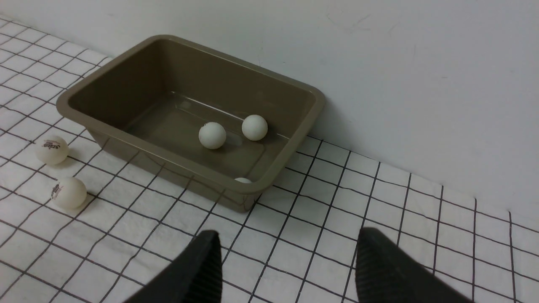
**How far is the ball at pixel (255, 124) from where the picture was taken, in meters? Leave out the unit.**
0.569

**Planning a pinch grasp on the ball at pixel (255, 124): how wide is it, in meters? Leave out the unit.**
0.039

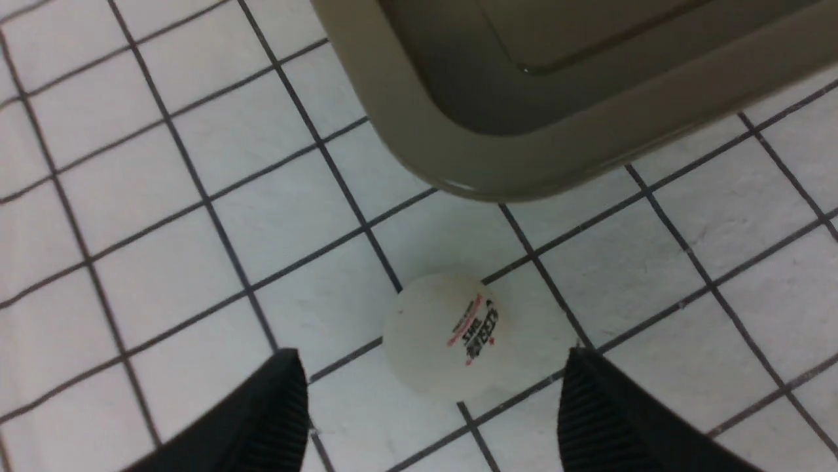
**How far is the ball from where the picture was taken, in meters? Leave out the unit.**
0.174

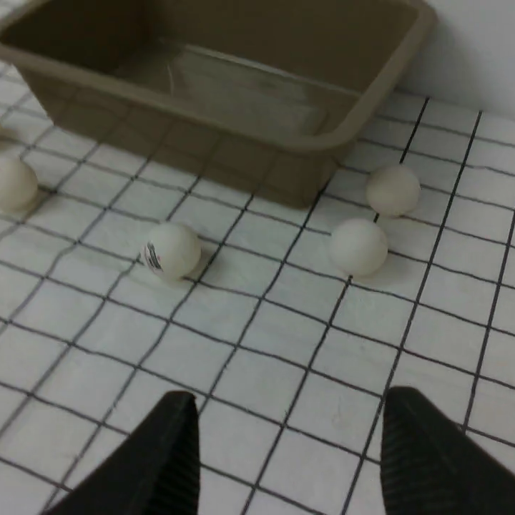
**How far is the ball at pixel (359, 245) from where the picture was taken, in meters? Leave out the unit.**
0.424

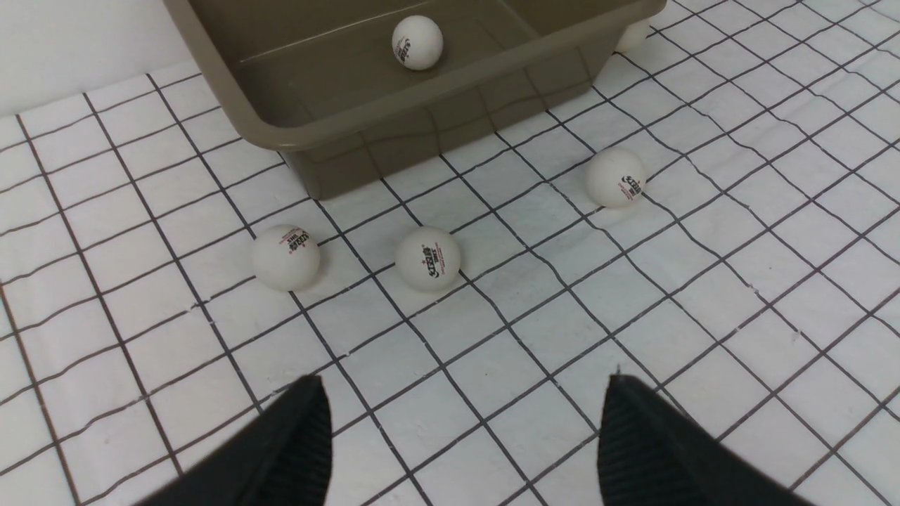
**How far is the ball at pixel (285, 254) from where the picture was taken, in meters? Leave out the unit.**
0.368

